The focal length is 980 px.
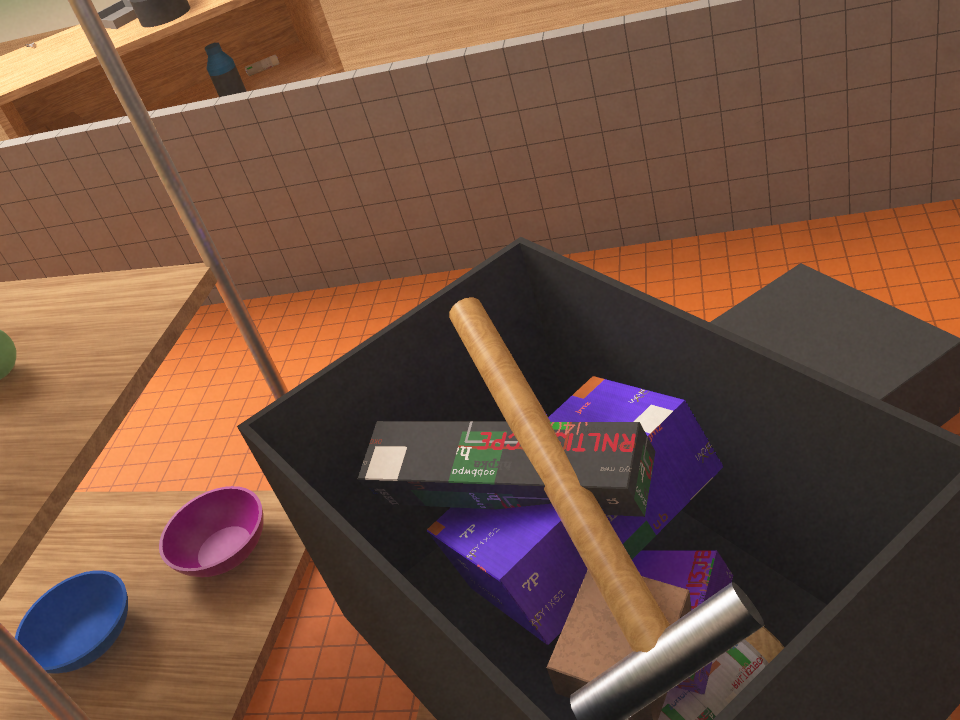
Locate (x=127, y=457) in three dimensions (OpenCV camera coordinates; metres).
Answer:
(-0.375, 0.104, 1.040)

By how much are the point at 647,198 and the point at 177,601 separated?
24.65 inches

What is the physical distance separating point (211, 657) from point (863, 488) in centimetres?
51.5

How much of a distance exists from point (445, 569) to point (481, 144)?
46.9cm

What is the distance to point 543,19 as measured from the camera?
3550mm

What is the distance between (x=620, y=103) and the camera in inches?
39.17

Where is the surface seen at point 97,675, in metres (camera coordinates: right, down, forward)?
(-0.314, 0.259, 0.802)

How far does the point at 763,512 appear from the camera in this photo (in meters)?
0.692

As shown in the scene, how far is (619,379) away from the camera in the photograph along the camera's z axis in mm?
750

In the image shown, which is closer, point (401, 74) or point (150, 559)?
point (150, 559)

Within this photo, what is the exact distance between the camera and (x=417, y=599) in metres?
0.514

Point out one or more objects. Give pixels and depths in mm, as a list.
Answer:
- bowl (75, 621): 850 mm

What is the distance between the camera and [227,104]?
1051mm

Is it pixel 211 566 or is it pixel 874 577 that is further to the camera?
pixel 211 566

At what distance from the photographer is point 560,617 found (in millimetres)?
606

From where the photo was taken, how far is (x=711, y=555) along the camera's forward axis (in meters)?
0.622

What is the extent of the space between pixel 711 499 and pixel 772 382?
0.173 m

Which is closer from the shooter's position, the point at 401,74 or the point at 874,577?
the point at 874,577
